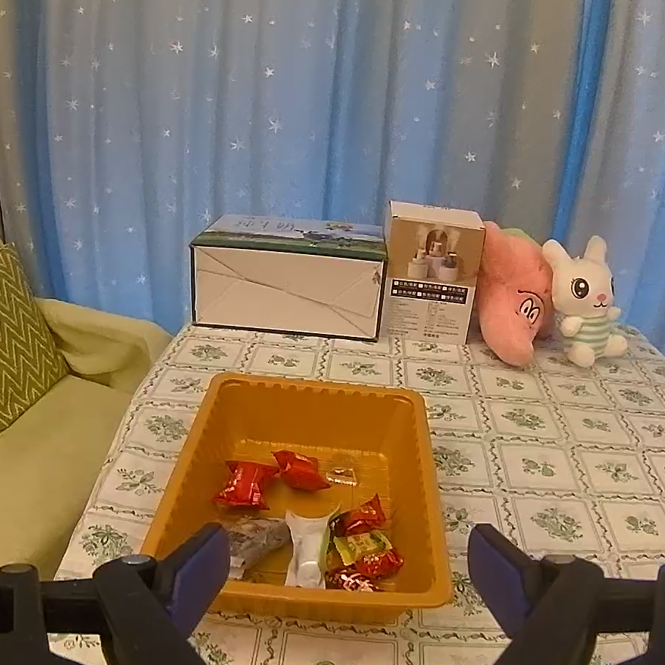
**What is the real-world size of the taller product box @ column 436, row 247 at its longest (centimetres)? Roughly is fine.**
Around 20 centimetres

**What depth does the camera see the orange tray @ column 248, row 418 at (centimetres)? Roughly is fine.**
Around 56 centimetres

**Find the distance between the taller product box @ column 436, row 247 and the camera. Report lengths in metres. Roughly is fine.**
Around 0.73 metres

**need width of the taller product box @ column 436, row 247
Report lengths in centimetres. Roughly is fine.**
Around 13 centimetres

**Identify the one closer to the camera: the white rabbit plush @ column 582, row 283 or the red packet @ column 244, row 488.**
The red packet

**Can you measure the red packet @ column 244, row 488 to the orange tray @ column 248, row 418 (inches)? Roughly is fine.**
Around 4 inches

